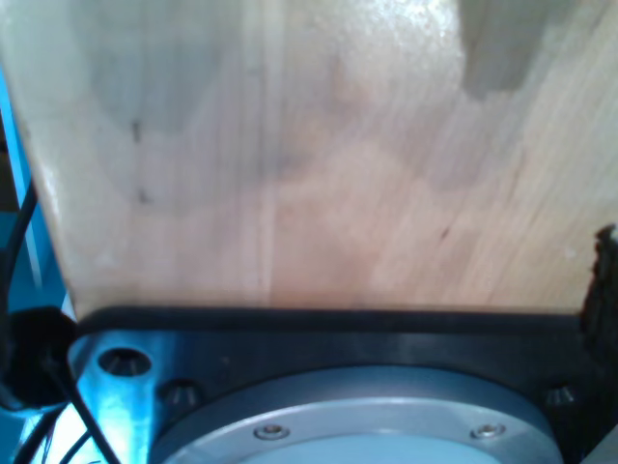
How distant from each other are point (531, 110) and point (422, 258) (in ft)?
0.126

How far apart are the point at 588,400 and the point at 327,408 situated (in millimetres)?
78

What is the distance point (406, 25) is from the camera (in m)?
0.090

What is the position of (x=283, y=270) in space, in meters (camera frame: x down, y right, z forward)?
(0.007, -0.005, 0.126)

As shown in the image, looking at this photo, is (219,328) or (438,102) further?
(219,328)

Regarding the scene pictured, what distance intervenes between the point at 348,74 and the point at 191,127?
2.8 cm

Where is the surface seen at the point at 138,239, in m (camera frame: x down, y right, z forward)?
(0.001, -0.034, 0.117)

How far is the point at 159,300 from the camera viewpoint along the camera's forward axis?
0.428 feet

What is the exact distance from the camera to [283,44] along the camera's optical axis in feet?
0.297

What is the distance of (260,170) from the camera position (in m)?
0.107

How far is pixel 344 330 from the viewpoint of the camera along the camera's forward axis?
0.444 feet

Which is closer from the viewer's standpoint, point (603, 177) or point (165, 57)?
point (165, 57)

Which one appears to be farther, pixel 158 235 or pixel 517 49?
pixel 158 235

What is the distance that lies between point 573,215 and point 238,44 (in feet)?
0.246

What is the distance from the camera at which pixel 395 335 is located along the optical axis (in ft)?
0.447

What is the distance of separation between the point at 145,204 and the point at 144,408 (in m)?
0.063

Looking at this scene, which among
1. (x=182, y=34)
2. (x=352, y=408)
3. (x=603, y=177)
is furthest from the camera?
(x=352, y=408)

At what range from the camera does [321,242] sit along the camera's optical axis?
121mm

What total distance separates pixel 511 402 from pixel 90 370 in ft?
0.330

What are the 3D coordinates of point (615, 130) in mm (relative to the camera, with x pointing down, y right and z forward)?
(-19, 55, 106)

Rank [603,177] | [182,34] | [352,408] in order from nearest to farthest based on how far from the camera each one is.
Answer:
[182,34]
[603,177]
[352,408]

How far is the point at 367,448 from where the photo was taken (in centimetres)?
13.8

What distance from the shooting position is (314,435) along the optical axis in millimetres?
141
